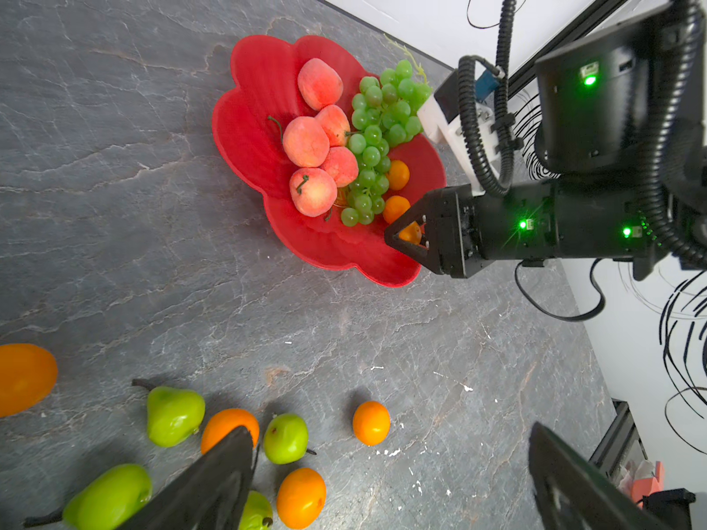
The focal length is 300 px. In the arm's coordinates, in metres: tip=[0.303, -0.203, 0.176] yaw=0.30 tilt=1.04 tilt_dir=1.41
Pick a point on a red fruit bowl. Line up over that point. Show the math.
Red fruit bowl: at (267, 61)
Spot straight below the gripper: (252, 421)
Gap right in the image ≈ -0.048 m (measured parallel to the ground, though from here the point appears right of the landing spot)
Gap up in the image ≈ 0.277 m
Image right, in the arm's axes = (cos(yaw), sin(yaw)) = (cos(0.30), sin(0.30)) = (0.955, 0.296)
Image up, in the arm's axes = (-sin(yaw), cos(yaw)) = (-0.296, 0.955)
Move = gap right * image right + gap up * image up = -0.048 * (0.955, 0.296) + 0.277 * (-0.296, 0.955) = (-0.128, 0.250) m
New position = tip + move = (0.303, -0.203) + (-0.128, 0.250) = (0.175, 0.047) m
Distance to move = sqrt((-0.128)^2 + 0.250^2) = 0.281 m
Lined up to begin with (within 0.02 m)? 0.281 >= 0.02, so no
